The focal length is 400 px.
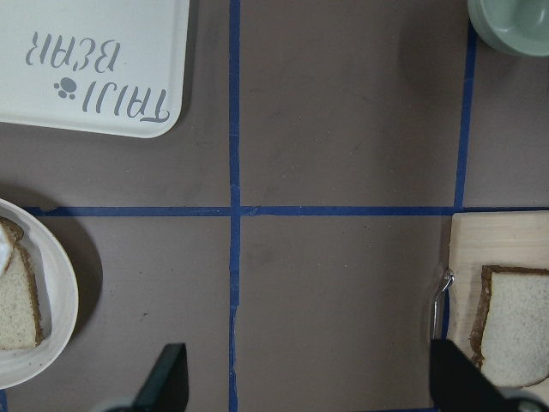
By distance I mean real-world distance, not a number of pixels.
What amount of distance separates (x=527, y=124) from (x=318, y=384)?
35.7cm

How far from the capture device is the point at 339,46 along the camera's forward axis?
1.260 ft

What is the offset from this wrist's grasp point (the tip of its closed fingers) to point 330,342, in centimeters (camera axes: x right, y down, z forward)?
(4.8, 9.2, 27.6)

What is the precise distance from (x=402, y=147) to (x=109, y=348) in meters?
0.369

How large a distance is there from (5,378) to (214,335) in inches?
8.27

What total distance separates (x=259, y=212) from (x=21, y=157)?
0.763ft

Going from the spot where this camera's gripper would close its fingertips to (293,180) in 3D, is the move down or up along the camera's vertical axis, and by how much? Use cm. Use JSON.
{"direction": "up", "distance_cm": 8.3}

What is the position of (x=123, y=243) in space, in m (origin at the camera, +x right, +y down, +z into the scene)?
(-0.154, 0.037, 0.400)

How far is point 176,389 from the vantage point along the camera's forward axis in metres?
0.129

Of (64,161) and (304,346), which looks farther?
(304,346)

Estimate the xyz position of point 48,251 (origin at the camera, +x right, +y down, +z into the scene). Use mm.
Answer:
(-223, 45, 389)

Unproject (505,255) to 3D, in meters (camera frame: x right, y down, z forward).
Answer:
(0.243, 0.052, 0.422)

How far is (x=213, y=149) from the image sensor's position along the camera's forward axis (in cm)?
39.1

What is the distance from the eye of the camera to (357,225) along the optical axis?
416 millimetres

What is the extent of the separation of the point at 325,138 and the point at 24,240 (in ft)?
1.018

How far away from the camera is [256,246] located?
0.411m

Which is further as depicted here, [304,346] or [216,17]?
[304,346]

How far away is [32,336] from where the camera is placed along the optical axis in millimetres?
388

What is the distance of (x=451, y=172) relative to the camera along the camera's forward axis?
41.4cm

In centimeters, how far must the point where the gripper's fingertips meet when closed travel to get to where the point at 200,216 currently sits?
26.1

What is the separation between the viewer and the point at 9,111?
14.50 inches

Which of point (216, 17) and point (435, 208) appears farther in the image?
point (435, 208)

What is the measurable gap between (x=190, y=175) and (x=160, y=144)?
40 mm

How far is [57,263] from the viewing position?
39.0 cm

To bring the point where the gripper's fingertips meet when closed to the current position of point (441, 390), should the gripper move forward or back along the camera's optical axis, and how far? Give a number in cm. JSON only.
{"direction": "back", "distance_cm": 2.6}
